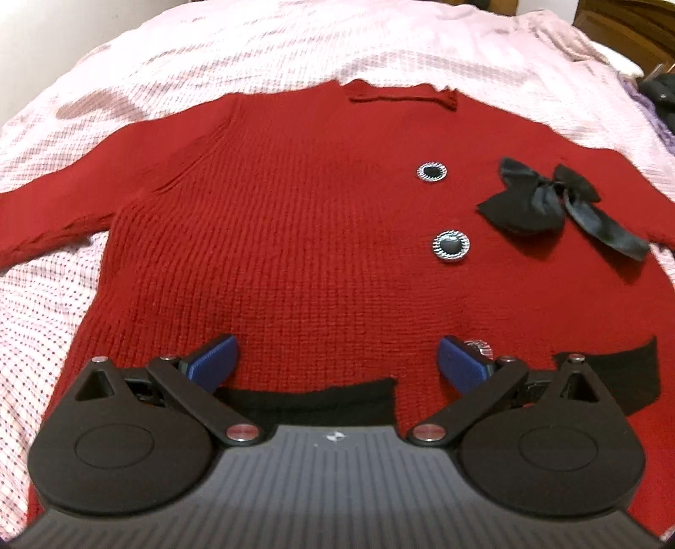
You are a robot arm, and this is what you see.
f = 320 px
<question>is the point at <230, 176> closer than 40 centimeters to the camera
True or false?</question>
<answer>True</answer>
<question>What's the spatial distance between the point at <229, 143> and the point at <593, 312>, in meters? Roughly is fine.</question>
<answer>0.31 meters</answer>
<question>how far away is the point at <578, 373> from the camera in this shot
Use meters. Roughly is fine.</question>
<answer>0.07 meters</answer>
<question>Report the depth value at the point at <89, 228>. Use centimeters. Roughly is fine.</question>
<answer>19 centimeters</answer>
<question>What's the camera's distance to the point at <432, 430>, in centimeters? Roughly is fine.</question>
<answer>6 centimeters</answer>
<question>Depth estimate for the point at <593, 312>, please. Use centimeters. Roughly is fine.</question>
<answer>16 centimeters</answer>
